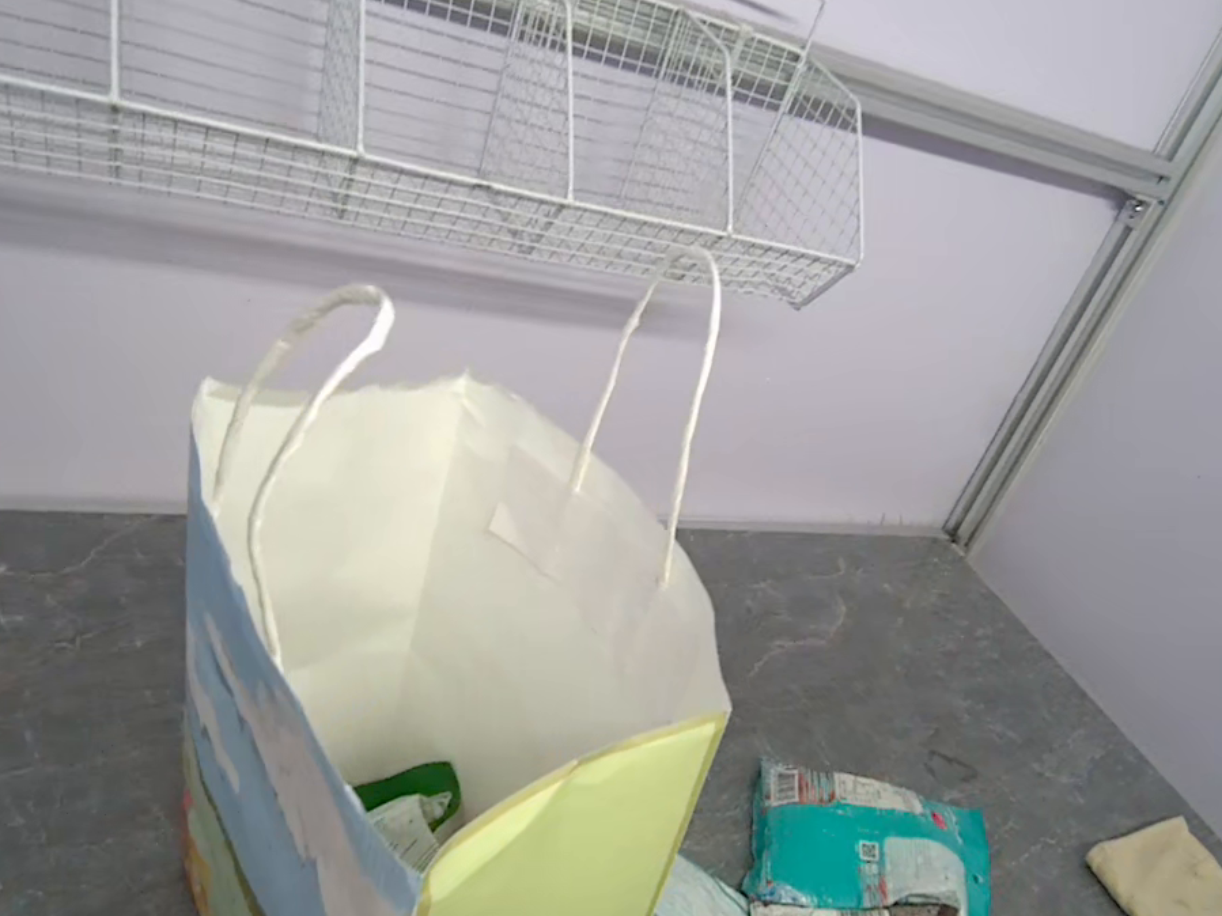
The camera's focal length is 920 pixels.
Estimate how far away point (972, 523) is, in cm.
108.1
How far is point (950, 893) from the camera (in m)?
0.55
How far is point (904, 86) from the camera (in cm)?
71.3
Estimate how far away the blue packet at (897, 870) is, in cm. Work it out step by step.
Physical span ≈ 15.4 cm
Edges: (753, 828), (989, 898)
Span in pixels = √((989 - 753)² + (898 - 828)²) = 246 px
Depth = focal length × physical span / span in pixels = 920 × 15.4 / 246 = 57.6 cm
